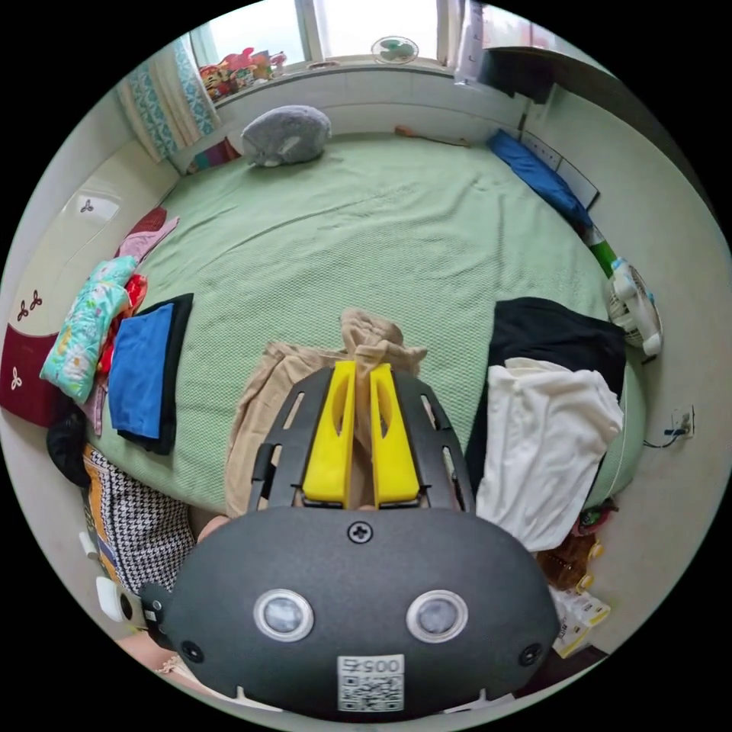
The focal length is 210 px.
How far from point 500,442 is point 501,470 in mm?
34

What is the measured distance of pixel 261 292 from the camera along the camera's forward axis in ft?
1.25

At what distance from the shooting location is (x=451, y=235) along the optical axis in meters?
0.40

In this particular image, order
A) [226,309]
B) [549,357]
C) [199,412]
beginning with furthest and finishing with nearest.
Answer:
[226,309] → [199,412] → [549,357]

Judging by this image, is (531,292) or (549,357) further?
(531,292)

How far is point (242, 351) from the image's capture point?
1.169ft

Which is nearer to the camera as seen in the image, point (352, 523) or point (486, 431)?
point (352, 523)

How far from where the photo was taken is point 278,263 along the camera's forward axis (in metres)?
0.40

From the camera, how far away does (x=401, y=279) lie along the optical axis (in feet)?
1.21

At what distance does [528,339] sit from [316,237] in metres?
0.46

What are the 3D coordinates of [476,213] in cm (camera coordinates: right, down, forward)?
(28.3, -40.8, 42.6)

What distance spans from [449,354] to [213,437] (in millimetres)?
441

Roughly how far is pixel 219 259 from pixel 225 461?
48.0 cm

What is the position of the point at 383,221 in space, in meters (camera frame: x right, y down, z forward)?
(0.035, -0.340, 0.419)

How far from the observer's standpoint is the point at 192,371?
1.152 ft

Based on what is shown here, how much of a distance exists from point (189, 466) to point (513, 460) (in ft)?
1.82

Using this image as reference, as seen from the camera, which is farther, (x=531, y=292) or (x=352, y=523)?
(x=531, y=292)

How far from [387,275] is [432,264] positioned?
9.4 cm

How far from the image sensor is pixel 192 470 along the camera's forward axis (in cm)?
31.2

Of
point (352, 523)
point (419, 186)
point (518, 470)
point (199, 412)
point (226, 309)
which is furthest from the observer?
point (419, 186)

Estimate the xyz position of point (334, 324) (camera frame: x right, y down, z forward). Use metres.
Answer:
(-0.057, -0.078, 0.353)

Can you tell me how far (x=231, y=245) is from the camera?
43.8 cm

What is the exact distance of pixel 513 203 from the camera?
0.44 meters
